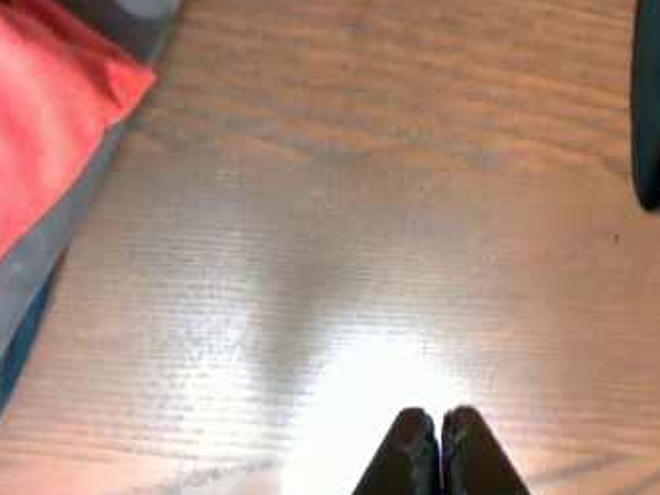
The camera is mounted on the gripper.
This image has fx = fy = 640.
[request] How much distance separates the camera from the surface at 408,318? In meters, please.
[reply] 0.375 m.
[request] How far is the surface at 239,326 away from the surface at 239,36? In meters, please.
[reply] 0.158 m.
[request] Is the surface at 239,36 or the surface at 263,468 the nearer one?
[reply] The surface at 239,36.
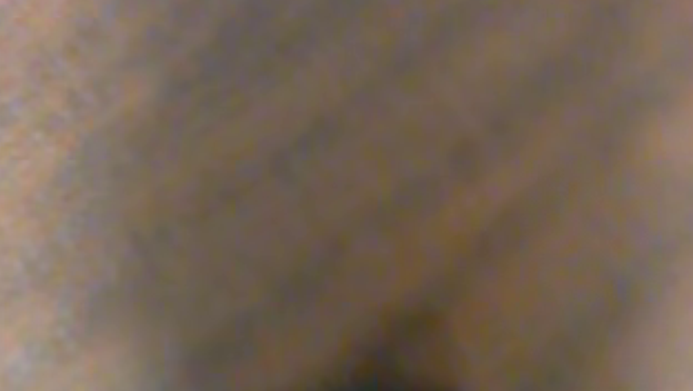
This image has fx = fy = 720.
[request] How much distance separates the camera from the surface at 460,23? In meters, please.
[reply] 0.101 m.
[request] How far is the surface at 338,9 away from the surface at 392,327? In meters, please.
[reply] 0.045 m.
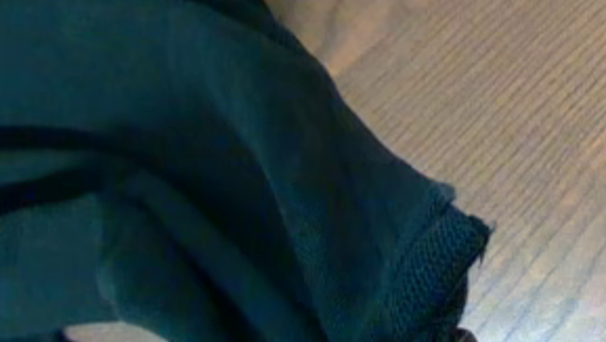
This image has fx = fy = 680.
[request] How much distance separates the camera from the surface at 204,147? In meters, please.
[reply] 0.334 m.
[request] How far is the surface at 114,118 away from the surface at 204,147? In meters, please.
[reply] 0.045 m.
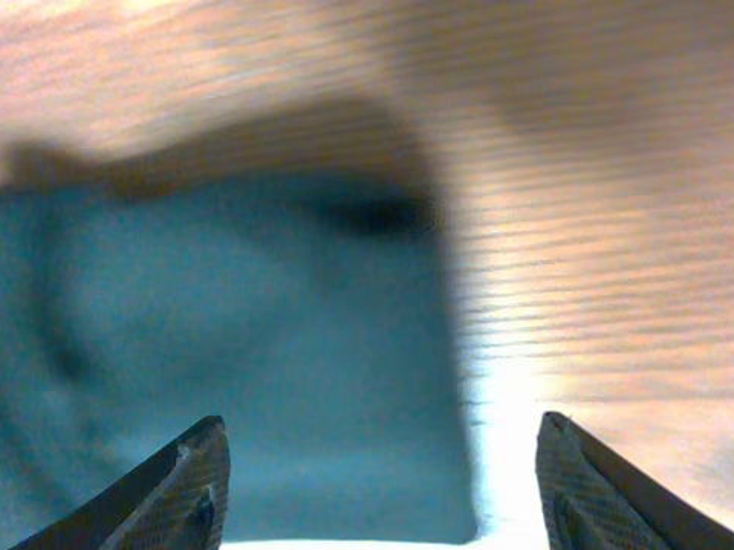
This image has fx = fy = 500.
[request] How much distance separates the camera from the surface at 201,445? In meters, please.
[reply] 0.083 m.
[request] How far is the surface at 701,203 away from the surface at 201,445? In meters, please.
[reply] 0.175 m.
